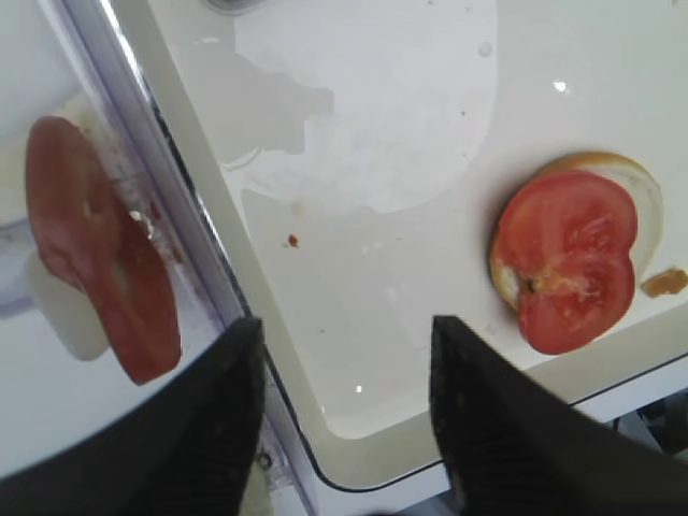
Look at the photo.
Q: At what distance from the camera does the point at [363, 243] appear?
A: Around 23.5 cm.
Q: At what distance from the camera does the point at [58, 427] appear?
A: Around 23.5 cm.
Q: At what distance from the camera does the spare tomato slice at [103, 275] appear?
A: Around 15.2 cm.
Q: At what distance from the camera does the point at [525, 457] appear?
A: Around 6.6 cm.
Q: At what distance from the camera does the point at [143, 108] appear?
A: Around 19.2 cm.
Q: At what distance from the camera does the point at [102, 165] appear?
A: Around 19.6 cm.
